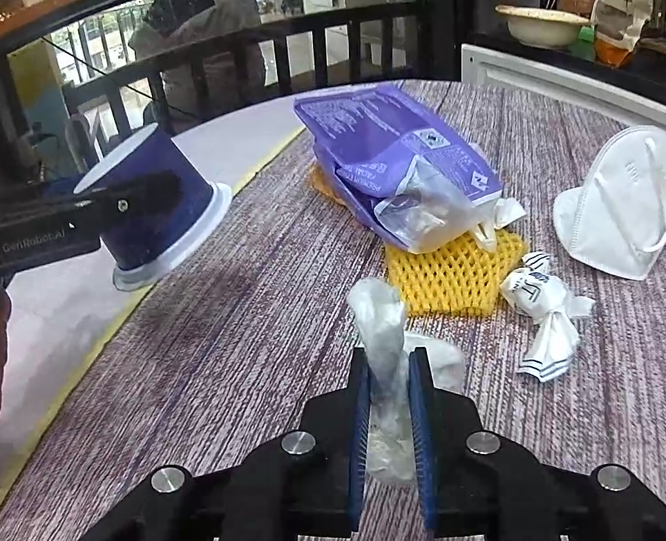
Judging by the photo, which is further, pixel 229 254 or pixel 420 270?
pixel 229 254

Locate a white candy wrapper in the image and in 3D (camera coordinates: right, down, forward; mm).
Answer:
(548, 308), at (120, 22, 215)

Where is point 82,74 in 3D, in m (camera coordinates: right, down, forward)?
(-0.823, -0.604, 1.082)

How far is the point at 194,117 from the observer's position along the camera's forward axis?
1.285m

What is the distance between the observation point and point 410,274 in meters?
0.271

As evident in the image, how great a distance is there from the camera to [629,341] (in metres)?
0.213

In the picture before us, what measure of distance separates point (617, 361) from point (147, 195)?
0.270 metres

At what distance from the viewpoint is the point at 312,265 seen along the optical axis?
1.040ft

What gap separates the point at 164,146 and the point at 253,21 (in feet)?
4.501

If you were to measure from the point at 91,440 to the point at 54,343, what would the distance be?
0.114m

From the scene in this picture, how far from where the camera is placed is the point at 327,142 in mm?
296

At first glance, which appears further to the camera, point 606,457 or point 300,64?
point 300,64

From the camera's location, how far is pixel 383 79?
4.781ft

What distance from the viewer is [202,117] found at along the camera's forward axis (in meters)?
1.287

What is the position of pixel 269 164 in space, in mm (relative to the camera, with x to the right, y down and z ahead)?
(-74, -119, 467)

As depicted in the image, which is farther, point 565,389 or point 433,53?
point 433,53

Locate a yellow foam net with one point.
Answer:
(452, 267)

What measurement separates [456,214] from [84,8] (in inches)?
28.68

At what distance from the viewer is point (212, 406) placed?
0.761ft

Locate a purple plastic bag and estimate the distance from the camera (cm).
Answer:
(396, 163), 27.1 cm

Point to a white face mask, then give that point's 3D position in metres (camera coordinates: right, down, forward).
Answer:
(624, 211), at (0.201, -0.040, 0.243)

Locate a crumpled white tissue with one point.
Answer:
(386, 357)
